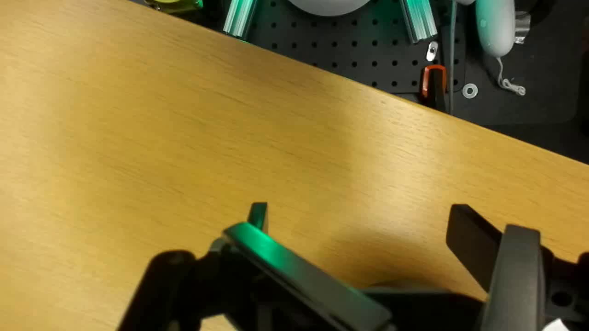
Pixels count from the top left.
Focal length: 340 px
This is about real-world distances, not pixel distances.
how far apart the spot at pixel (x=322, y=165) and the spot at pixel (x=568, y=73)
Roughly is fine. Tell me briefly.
Best guess: 15 inches.
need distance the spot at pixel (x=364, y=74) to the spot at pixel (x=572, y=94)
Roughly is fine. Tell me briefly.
That's roughly 11 inches.
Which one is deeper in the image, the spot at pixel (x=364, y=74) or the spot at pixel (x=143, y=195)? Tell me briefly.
The spot at pixel (x=364, y=74) sits farther back.
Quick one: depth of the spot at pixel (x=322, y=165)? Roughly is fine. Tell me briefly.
I'd say 12 inches.
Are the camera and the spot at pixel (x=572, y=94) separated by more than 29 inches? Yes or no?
No
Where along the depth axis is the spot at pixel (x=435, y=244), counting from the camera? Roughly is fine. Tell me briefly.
It's roughly 12 inches from the lens.
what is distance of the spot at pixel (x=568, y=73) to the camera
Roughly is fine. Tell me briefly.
It's about 17 inches away.
